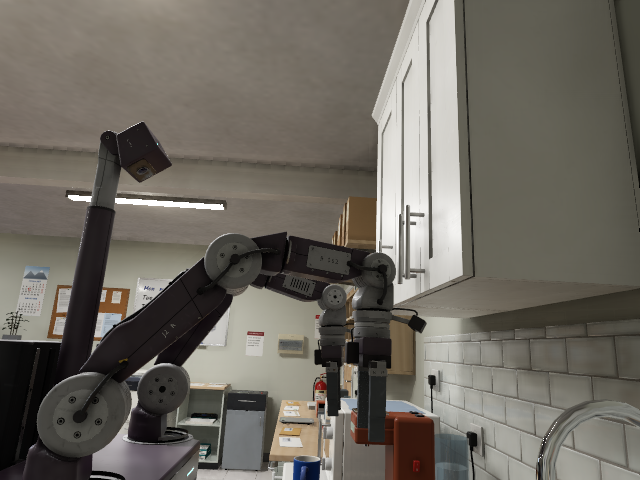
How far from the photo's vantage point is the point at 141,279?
5.58 meters

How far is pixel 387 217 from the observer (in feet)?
4.73

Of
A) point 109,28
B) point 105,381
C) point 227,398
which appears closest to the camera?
point 105,381

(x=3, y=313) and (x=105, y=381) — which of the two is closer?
(x=105, y=381)

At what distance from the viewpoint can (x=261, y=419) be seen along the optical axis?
484.5 cm

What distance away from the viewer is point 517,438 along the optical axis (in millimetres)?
1147

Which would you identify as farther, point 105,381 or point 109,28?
point 109,28

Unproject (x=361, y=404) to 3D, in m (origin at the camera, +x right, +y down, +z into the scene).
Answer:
(0.075, 0.297, 0.787)

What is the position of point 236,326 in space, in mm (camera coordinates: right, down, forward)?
(-1056, 1094, 5515)

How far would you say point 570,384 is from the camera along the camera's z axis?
94.2cm

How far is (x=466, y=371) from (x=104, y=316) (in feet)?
16.66

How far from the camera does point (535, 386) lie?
107.7 cm

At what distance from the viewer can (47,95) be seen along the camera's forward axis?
7.730 ft

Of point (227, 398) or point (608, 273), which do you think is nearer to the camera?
point (608, 273)

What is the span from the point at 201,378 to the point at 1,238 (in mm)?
3166

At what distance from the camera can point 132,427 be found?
35.75 inches

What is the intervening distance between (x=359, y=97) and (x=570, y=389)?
66.81 inches

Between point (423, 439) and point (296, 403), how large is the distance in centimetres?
272.5

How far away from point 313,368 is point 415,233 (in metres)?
4.70

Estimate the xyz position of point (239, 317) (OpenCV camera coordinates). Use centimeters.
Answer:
(-102.4, 98.5, 554.4)

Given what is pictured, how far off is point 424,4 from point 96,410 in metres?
1.11

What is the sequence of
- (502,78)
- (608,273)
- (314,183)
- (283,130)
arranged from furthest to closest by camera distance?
(314,183) → (283,130) → (502,78) → (608,273)

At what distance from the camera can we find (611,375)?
82.3 cm
